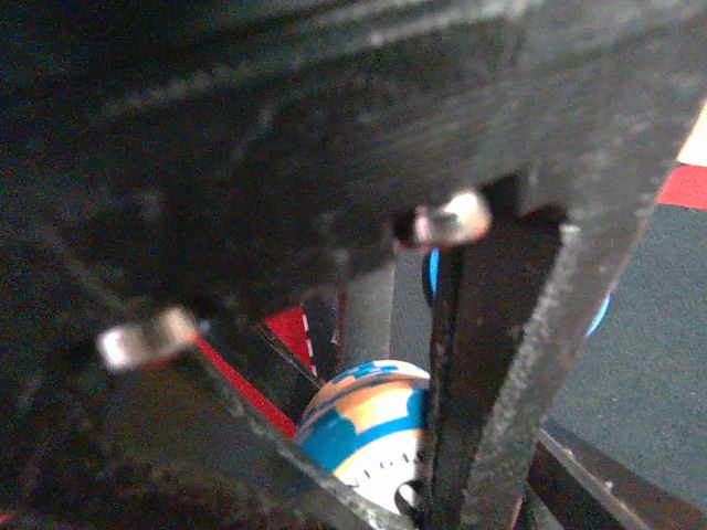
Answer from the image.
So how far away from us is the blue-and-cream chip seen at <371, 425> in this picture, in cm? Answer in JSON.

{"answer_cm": 6.4}

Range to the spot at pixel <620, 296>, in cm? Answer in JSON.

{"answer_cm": 11.7}

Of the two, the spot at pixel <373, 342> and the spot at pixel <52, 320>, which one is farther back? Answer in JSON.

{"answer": "spot at pixel <373, 342>"}

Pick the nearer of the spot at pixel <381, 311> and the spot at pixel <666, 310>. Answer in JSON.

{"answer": "spot at pixel <381, 311>"}

